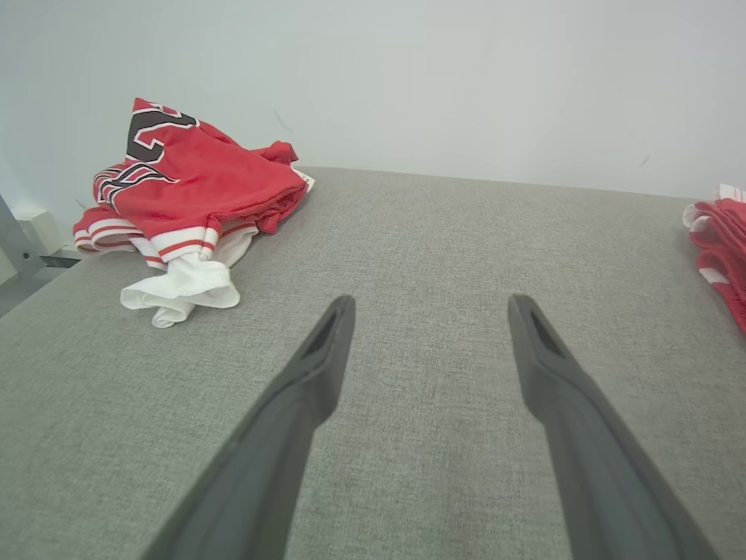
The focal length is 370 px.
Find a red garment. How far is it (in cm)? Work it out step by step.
Pixel: (193, 183)
Edge pixels: (109, 167), (281, 219)
Size in pixels = √((281 − 109)² + (219 − 167)²) = 180 px
True size ≈ 15.2 cm
Depth = focal length × true size ÷ size in pixels = 370 × 15.2 ÷ 180 = 31.2 cm
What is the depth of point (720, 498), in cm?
16.3
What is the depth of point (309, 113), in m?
0.593
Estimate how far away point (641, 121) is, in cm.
55.0
